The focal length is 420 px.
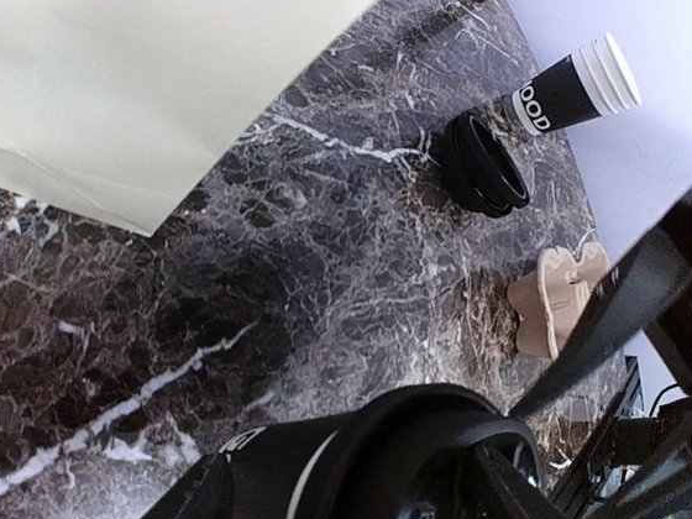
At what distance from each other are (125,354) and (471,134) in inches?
10.33

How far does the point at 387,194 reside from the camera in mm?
277

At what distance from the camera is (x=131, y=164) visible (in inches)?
4.40

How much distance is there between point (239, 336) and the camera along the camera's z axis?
0.630 feet

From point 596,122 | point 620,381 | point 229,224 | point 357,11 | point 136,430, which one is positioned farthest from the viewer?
point 596,122

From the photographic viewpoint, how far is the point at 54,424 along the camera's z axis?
0.431 feet

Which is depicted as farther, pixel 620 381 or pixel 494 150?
pixel 620 381

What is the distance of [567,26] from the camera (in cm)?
59.5

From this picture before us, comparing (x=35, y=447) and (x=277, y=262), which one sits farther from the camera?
(x=277, y=262)

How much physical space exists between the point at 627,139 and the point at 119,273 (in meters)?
0.710

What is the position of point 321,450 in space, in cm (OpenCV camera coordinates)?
(-0.6, 4.7, 9.8)

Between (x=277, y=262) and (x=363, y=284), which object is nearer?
(x=277, y=262)

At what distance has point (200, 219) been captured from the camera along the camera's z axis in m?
0.193

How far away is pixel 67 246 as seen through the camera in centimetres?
15.0

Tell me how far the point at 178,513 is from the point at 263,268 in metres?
0.150

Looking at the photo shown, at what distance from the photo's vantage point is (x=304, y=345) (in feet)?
0.700

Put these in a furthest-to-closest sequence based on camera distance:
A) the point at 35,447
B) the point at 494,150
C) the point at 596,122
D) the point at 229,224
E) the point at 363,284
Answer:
1. the point at 596,122
2. the point at 494,150
3. the point at 363,284
4. the point at 229,224
5. the point at 35,447

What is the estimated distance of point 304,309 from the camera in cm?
21.8

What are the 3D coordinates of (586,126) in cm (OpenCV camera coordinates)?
(40.5, -22.0, 61.0)

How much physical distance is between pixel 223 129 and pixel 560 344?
13.86 inches

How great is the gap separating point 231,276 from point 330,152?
0.104 m

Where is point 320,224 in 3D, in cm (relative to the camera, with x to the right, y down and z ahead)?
(-1.4, -2.0, 23.7)

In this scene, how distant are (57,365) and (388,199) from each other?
0.215 metres
